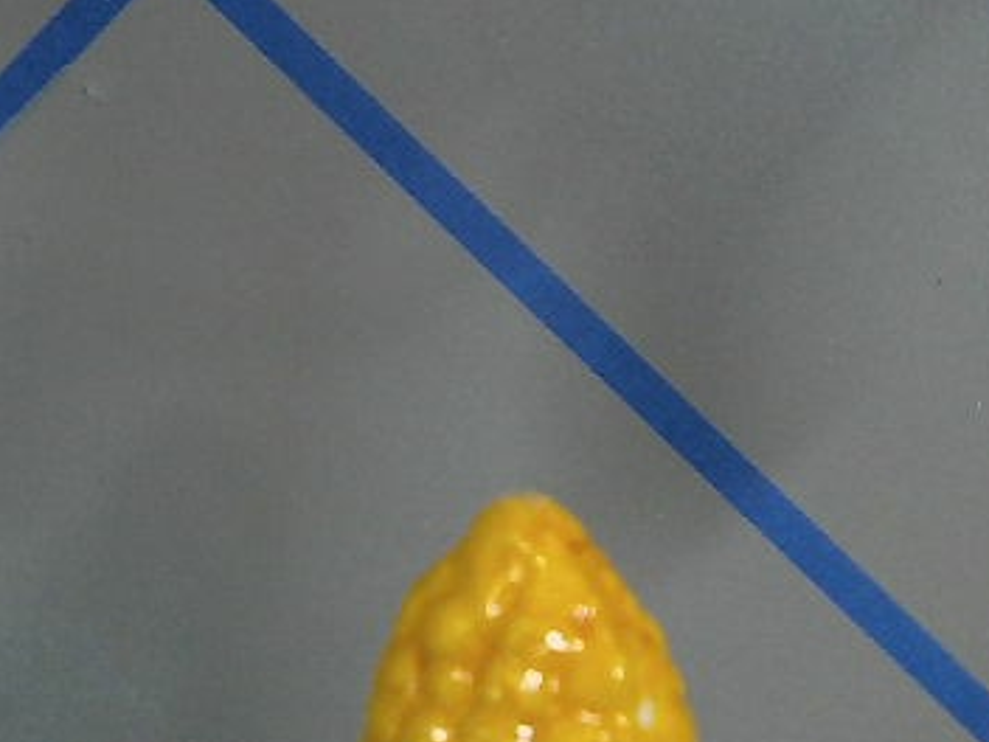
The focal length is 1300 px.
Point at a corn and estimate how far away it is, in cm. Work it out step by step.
Position in the image: (529, 732)
Endpoints: (377, 684), (681, 684)
Apparent span = 681 − 377 = 304 px
Actual span ≈ 3.7 cm
Depth = focal length × actual span / apparent span = 1300 × 3.7 / 304 = 15.8 cm
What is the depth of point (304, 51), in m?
0.286
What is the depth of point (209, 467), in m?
0.298
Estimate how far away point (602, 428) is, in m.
0.295
